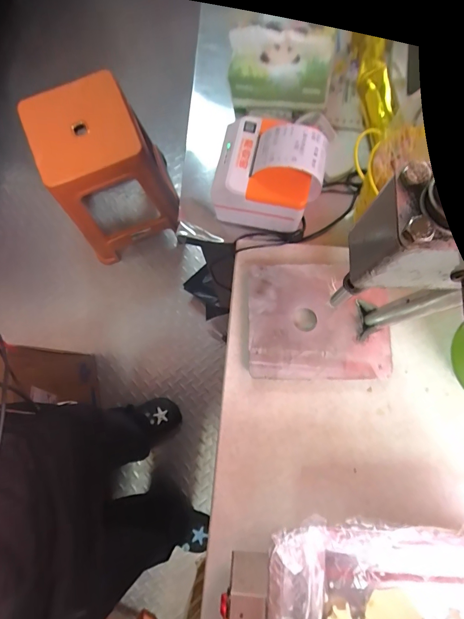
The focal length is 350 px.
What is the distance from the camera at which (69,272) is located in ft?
4.28

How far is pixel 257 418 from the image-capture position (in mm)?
447

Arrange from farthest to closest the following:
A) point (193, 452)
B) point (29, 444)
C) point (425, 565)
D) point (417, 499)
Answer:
1. point (193, 452)
2. point (29, 444)
3. point (417, 499)
4. point (425, 565)

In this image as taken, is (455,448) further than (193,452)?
No

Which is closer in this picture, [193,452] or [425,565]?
[425,565]

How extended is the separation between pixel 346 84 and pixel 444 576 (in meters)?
0.64

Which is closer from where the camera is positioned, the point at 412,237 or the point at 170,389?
the point at 412,237

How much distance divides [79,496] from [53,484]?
7.5 centimetres

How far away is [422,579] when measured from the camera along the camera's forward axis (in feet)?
1.04

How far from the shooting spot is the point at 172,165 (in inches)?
53.18

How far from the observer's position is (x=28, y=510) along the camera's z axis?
42.1cm

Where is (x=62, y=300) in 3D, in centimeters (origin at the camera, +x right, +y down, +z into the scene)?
(-63.5, -3.5, 130.9)

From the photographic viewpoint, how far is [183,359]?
4.076ft

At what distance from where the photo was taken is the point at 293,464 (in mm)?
436

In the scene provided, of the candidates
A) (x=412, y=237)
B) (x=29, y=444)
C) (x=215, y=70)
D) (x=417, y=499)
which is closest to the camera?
(x=412, y=237)

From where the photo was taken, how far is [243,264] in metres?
0.47

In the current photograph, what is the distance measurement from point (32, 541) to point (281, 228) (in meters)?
0.49

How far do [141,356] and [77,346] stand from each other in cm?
24.7

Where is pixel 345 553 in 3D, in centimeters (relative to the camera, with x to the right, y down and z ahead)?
(10.5, 22.5, 32.1)

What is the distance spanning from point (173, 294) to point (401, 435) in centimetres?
94.9

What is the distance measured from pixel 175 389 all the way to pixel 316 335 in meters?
0.87

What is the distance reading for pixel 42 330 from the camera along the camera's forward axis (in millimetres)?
1284

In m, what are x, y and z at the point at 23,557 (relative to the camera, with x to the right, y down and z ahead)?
(-0.229, 0.273, 0.382)
